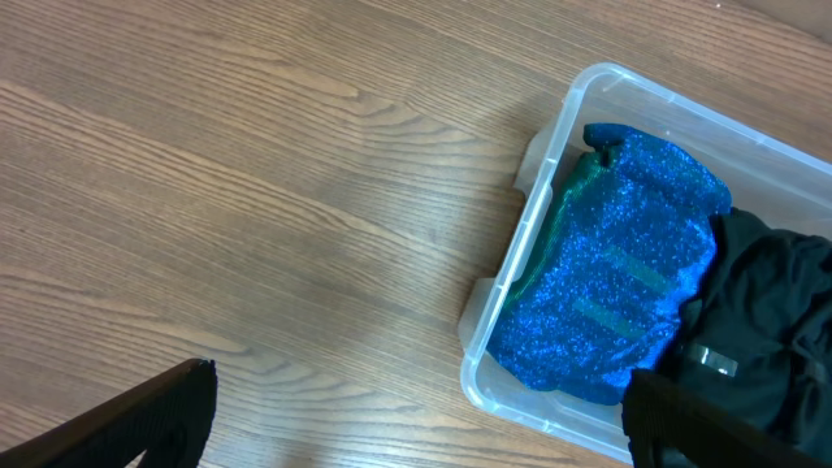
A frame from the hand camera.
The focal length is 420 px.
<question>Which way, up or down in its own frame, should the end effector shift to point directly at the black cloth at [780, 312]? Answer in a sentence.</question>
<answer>Shift down.</answer>
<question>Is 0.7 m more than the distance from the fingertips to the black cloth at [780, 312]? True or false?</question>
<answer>True.</answer>
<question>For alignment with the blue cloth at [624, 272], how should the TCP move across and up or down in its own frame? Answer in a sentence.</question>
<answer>Go 0.161 m to the right and 0.097 m down.</answer>
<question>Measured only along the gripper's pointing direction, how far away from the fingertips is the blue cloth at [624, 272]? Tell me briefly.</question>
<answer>Around 0.211 m forward.</answer>
